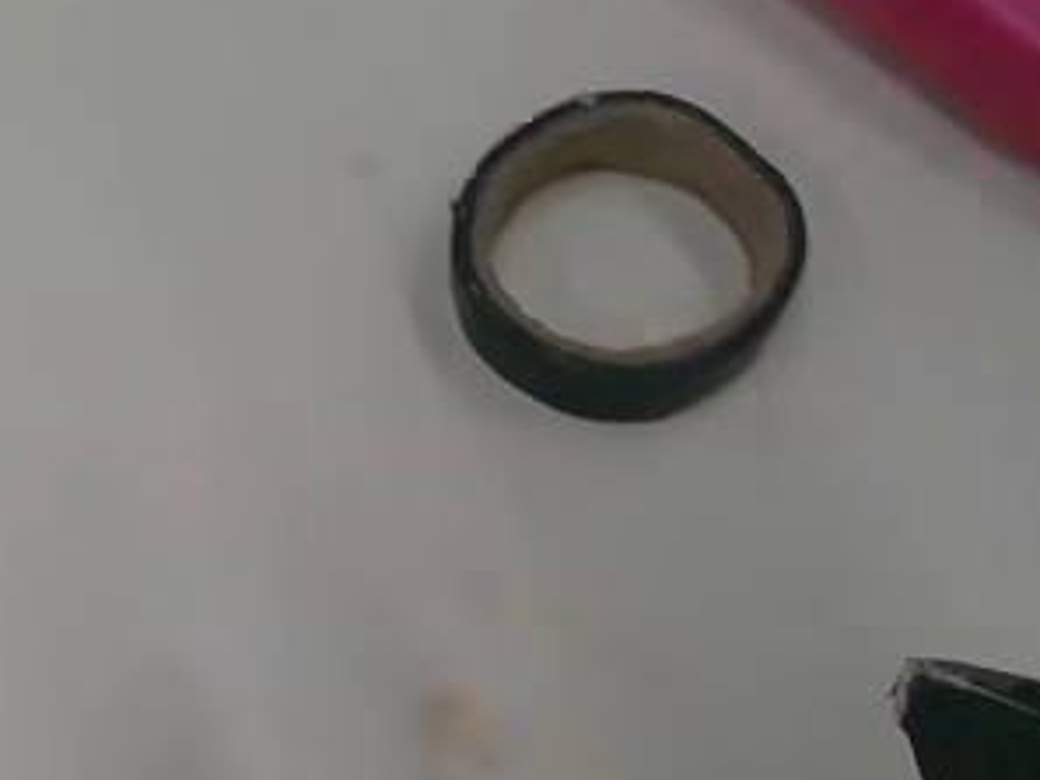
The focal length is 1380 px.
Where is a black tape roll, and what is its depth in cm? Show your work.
Pixel: (646, 134)
Endpoints: (501, 375), (739, 137)
Size in pixels = √((739 - 501)² + (375 - 137)²) = 337 px
Real size ≈ 4.3 cm
Distance from the camera = focal length · real size / size in pixels = 1380 · 4.3 / 337 = 17.6 cm
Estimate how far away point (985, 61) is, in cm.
17.0
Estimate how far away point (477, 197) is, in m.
0.173
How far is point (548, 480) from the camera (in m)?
0.174
